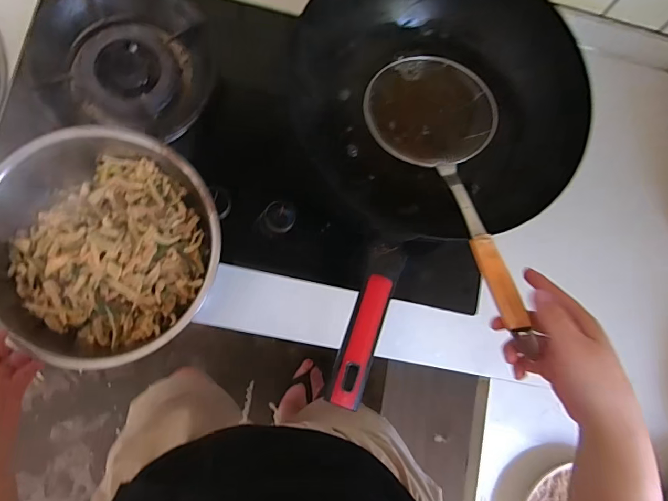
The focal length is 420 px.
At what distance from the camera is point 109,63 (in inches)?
21.61

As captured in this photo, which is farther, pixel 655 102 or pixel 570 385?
pixel 655 102

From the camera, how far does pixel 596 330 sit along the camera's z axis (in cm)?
35.6

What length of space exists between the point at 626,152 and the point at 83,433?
4.882ft

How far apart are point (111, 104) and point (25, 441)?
1066mm

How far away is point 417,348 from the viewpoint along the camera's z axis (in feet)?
2.036

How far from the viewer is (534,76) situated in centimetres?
54.0

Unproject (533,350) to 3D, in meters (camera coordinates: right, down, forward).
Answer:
(0.182, 0.092, 0.388)

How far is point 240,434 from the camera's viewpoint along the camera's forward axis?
0.411 metres

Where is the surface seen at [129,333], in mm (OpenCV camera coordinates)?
(-263, 107, 524)

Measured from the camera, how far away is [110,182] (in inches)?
21.05

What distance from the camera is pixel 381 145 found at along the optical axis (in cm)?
52.8

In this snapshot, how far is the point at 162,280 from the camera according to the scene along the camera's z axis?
520 mm

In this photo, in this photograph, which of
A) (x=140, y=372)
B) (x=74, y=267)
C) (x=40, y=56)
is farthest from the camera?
(x=140, y=372)

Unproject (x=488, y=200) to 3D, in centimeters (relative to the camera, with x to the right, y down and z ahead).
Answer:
(19.1, -6.1, 53.1)

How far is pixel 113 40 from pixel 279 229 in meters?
0.342

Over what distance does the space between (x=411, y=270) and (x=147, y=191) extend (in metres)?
0.383

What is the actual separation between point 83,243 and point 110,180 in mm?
101

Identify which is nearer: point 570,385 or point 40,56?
point 570,385

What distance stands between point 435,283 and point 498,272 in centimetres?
19.7

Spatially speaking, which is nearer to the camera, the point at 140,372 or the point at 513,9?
the point at 513,9

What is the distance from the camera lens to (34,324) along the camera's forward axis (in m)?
0.506

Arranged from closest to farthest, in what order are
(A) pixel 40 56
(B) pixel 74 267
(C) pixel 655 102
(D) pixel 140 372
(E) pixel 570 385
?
(E) pixel 570 385, (B) pixel 74 267, (A) pixel 40 56, (C) pixel 655 102, (D) pixel 140 372
